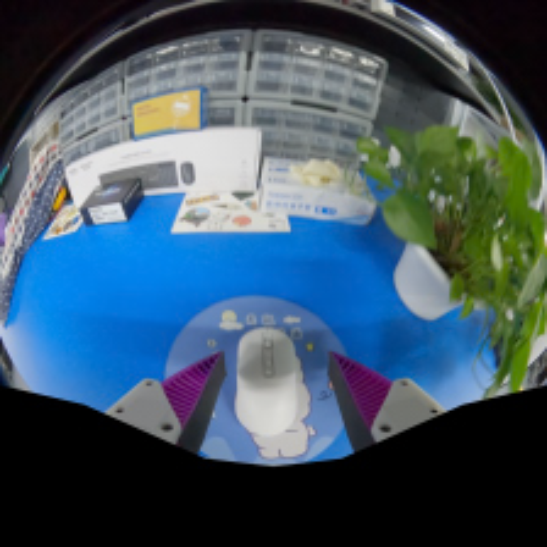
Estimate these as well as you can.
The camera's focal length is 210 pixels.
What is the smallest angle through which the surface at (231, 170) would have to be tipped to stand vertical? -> ~0°
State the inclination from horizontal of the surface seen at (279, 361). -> ~11°
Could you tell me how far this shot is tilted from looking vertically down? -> ~38°
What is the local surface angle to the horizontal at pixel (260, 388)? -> ~15°
